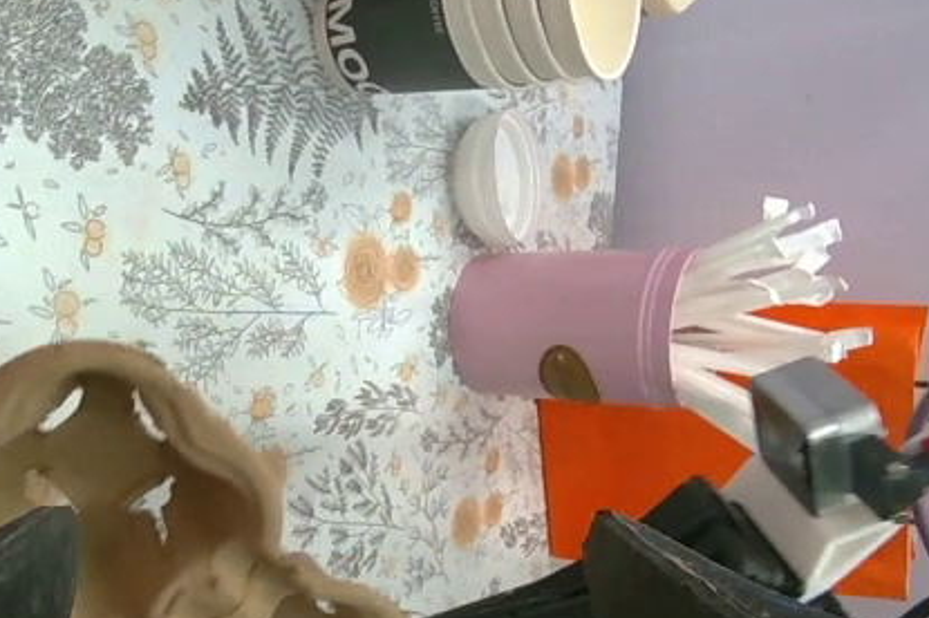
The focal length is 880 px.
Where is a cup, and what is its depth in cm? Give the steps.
Position in the image: (545, 325)
Edges: (564, 398), (573, 252)
Apparent size = √((573 − 564)² + (398 − 252)²) = 146 px
Real size ≈ 9.7 cm
Depth = focal length × real size ÷ apparent size = 880 × 9.7 ÷ 146 = 58.5 cm
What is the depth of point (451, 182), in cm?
60.5
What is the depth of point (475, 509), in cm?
67.0
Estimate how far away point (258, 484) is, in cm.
27.3
